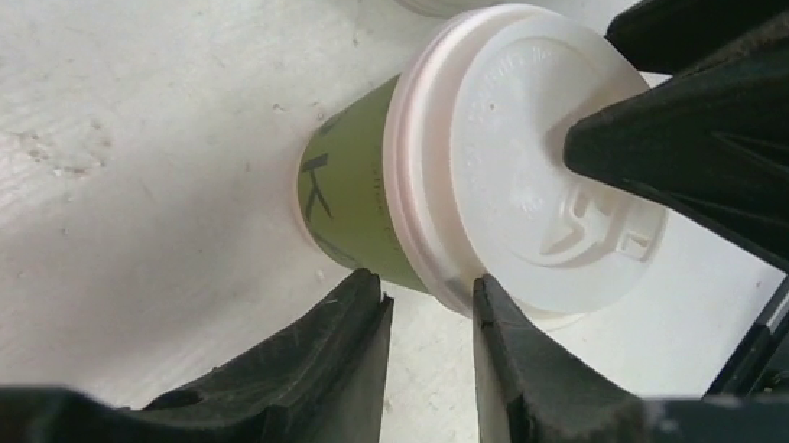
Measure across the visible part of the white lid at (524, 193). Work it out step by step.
Real size ≈ 7.8 cm
Opposite edges: (497, 8), (543, 316)
Size in the image = √((543 − 497)² + (316 − 8)²) = 311 px
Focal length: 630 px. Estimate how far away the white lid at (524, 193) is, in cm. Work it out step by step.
Depth = focal length × real size / size in the image = 630 × 7.8 / 311 = 15.8 cm
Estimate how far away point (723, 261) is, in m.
0.412
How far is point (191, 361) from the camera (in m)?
0.220
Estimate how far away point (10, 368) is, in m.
0.190
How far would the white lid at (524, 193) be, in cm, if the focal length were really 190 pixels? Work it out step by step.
Depth = focal length × real size / size in the image = 190 × 7.8 / 311 = 4.8 cm
